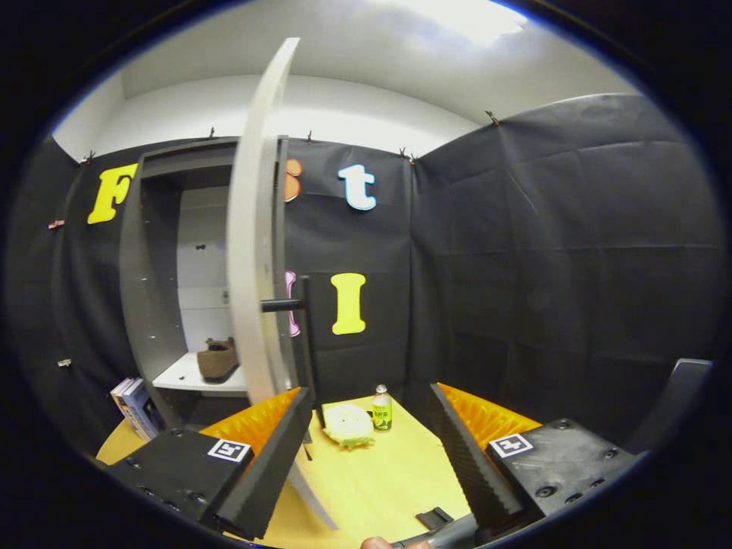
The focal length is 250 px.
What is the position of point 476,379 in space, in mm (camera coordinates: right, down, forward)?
(439, 475, 845)

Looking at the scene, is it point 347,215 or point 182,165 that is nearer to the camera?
point 182,165

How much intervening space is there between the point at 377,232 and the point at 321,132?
27.04 inches

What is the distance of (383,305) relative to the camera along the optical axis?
1141 mm

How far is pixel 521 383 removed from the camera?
654 mm

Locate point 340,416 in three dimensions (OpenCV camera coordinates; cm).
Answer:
(-7.9, 48.5, 63.1)

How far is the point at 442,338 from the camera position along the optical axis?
1.035 metres

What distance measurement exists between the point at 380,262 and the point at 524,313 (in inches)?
26.35

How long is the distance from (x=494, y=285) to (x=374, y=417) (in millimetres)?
653

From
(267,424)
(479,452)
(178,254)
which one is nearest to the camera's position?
(479,452)

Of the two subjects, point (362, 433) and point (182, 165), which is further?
point (362, 433)

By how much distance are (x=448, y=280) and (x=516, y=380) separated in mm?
543

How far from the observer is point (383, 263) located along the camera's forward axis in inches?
45.20

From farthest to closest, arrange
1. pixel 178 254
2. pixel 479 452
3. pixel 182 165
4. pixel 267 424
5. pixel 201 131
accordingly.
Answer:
pixel 201 131 → pixel 178 254 → pixel 182 165 → pixel 267 424 → pixel 479 452

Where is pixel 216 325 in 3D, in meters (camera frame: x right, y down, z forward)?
(-0.471, 0.177, 0.669)

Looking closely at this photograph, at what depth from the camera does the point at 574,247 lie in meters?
0.529

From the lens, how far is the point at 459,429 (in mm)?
84

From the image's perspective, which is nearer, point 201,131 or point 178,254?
point 178,254

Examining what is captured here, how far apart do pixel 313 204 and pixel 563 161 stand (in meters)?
0.976

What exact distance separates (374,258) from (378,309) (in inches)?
10.56

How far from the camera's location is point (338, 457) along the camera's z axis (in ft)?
1.677

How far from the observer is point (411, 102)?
134.5 cm

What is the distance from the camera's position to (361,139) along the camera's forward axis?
116.8cm
